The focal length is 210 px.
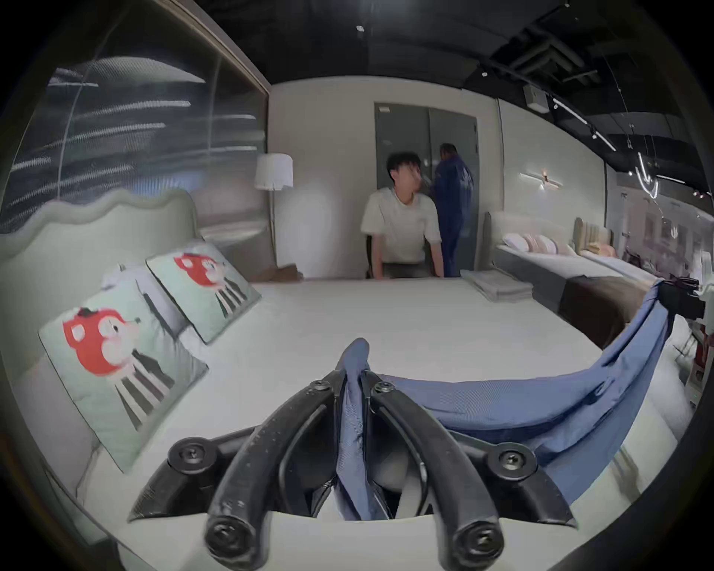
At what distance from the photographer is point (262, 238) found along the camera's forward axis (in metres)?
2.228

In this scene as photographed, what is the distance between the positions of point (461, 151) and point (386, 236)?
6.981 feet

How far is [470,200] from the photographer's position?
1831 millimetres

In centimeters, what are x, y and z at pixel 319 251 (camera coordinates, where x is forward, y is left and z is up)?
(259.3, 48.1, 42.4)

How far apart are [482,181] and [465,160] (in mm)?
377

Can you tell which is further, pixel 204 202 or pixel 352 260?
pixel 352 260

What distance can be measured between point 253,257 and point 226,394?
1.886 metres

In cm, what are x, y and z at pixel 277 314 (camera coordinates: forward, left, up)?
(82.5, 32.8, -12.1)

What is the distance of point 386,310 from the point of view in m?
0.846

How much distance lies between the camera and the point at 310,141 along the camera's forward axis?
2151 mm

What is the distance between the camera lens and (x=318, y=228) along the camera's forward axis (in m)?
2.503

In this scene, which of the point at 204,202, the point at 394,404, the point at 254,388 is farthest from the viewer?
the point at 204,202

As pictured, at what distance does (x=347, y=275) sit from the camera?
272.3 centimetres

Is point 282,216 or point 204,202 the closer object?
point 204,202

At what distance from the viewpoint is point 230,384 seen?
1.496 feet

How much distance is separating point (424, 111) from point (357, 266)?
2264 millimetres

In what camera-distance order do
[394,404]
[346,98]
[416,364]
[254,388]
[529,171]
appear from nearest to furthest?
[394,404] → [254,388] → [416,364] → [346,98] → [529,171]

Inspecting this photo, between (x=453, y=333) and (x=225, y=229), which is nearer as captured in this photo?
(x=453, y=333)

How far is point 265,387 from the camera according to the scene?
0.461 m

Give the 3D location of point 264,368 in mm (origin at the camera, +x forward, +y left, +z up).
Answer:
(528, 263, -234)

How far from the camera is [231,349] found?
593 millimetres

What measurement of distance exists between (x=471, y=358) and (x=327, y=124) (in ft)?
9.064

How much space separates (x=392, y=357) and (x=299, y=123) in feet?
9.142
